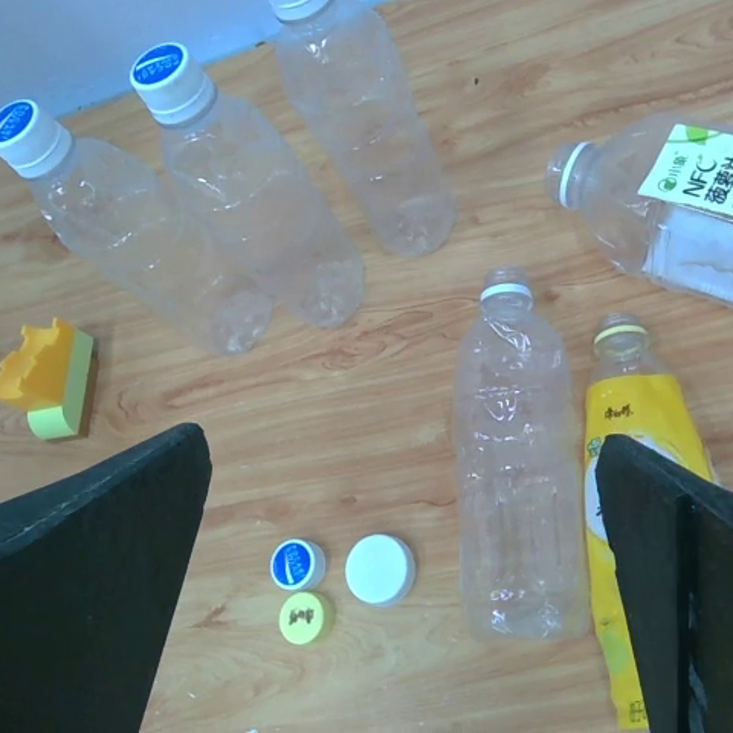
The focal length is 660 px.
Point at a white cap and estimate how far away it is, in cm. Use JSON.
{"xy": [381, 568], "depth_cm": 37.5}
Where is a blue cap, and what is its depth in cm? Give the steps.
Position in the image: (298, 564)
Edge pixels: (271, 565), (326, 565)
Apparent size = 326 - 271 = 55 px
Physical size: about 3.3 cm
Depth = focal length * physical size / apparent size = 660 * 3.3 / 55 = 39.6 cm
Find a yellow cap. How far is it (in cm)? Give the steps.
Position in the image: (304, 617)
Edge pixels: (284, 637), (322, 599)
Apparent size = sqrt((322 - 284)^2 + (637 - 599)^2) = 54 px
Physical size: about 3.1 cm
Depth = focal length * physical size / apparent size = 660 * 3.1 / 54 = 37.9 cm
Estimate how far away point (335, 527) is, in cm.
40.6
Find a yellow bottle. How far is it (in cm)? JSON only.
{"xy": [643, 403], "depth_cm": 33.8}
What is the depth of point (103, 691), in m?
0.10
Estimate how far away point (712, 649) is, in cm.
8.7
